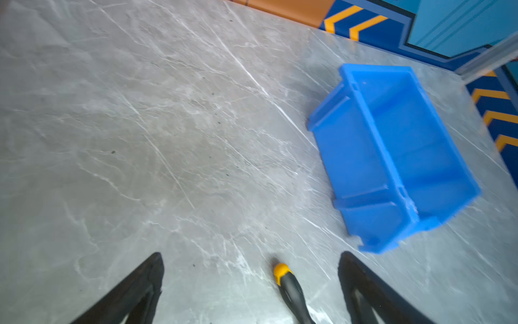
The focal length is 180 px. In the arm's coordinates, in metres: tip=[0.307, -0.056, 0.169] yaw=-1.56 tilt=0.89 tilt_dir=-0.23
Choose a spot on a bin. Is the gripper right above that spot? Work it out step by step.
Bin: pixel (358, 135)
Going straight down, the gripper lands at: (216, 248)
Offset right in the picture ≈ 0.170 m
Offset up in the picture ≈ 0.129 m
Picture right, in the arm's axes = (cos(yaw), sin(yaw)) = (cos(-1.56), sin(-1.56)) = (0.011, -1.000)
Picture up, in the arm's axes = (-sin(yaw), cos(yaw)) = (1.000, 0.011)
Move = offset right · picture right + offset up · picture up = 0.170 · (0.011, -1.000) + 0.129 · (1.000, 0.011) = (0.131, -0.169) m
Target = tip + move = (0.307, -0.056) + (0.131, -0.169) = (0.438, -0.225) m
Distance to move = √(0.131² + (-0.169)²) = 0.214 m
Lined up (within 0.02 m)? 0.214 ≥ 0.02, so no
